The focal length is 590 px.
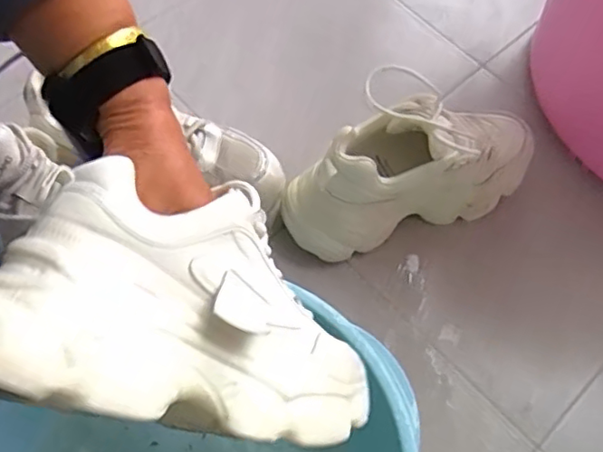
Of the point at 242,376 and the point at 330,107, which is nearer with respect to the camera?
the point at 242,376

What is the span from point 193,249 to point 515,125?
1.318 ft

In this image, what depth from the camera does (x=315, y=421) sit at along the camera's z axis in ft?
1.038

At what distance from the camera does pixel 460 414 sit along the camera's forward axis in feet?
1.731

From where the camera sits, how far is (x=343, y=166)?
1.597ft

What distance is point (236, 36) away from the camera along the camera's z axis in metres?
0.729

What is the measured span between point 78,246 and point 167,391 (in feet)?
0.262

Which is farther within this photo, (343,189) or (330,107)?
(330,107)

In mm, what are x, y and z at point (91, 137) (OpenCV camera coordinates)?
(-123, -52, 349)

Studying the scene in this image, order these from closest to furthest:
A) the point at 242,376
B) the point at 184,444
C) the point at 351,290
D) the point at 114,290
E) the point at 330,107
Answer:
the point at 114,290 < the point at 242,376 < the point at 184,444 < the point at 351,290 < the point at 330,107

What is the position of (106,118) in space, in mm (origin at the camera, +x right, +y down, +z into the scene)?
(-106, -58, 323)

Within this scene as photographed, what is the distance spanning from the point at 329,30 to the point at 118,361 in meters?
0.569

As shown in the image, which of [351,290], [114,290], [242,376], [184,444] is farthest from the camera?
[351,290]

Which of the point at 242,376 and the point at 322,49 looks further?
the point at 322,49

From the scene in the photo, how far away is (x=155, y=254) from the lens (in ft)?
0.964

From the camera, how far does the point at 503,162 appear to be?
0.559 metres

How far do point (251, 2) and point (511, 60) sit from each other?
0.325 metres

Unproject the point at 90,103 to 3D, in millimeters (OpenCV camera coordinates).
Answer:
(-121, -70, 340)

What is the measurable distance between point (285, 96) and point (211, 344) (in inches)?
18.62

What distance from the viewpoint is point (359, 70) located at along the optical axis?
2.346 ft

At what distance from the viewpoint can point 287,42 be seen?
2.402 feet

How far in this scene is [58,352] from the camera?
0.247 m

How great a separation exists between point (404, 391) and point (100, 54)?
30.2 cm
